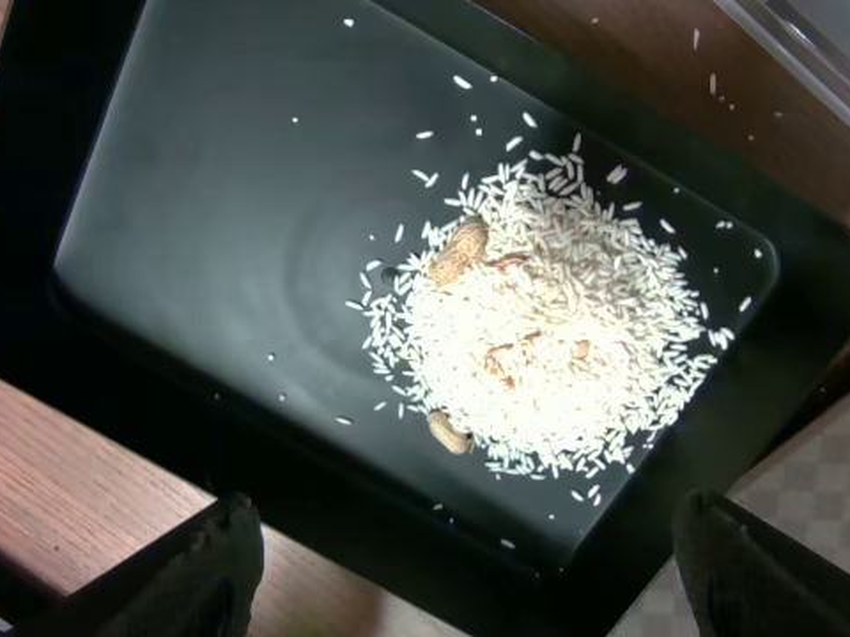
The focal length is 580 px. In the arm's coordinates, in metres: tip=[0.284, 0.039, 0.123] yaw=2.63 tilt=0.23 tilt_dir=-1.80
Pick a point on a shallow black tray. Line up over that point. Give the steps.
Shallow black tray: at (195, 161)
Where the gripper would land: (482, 333)
Error right in the picture ≈ -0.110 m
Error up in the picture ≈ 0.062 m
Picture right, in the arm's axes = (cos(yaw), sin(yaw)) = (cos(2.63), sin(2.63)) = (-0.872, 0.490)
Picture up, in the arm's axes = (-sin(yaw), cos(yaw)) = (-0.490, -0.872)
Move = error right × picture right + error up × picture up = -0.110 × (-0.872, 0.490) + 0.062 × (-0.490, -0.872) = (0.066, -0.108) m
Target = tip + move = (0.284, 0.039) + (0.066, -0.108) = (0.350, -0.069) m
Distance to move = √(0.066² + (-0.108)²) = 0.127 m
Lined up already (within 0.02 m)? 0.127 ≥ 0.02, so no
